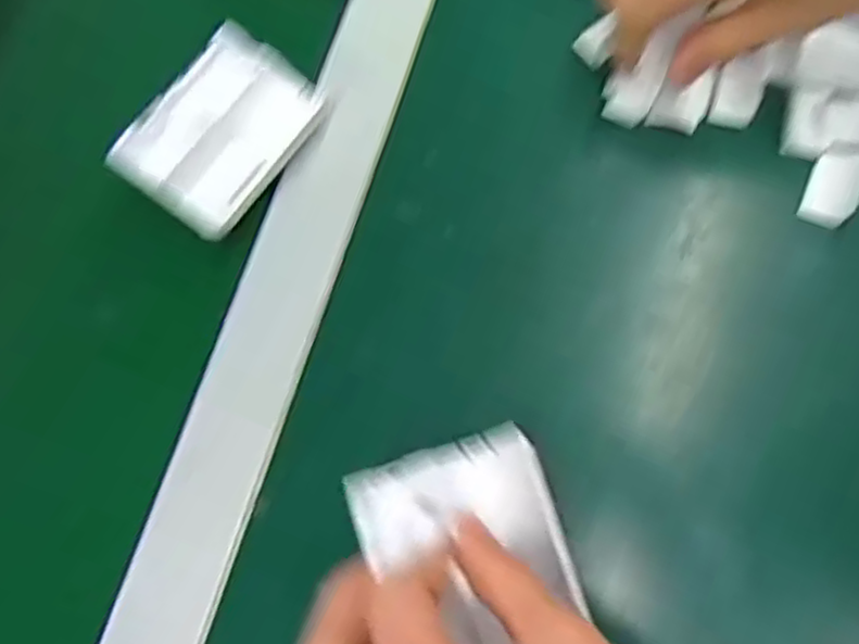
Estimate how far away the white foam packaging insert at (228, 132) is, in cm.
35.2
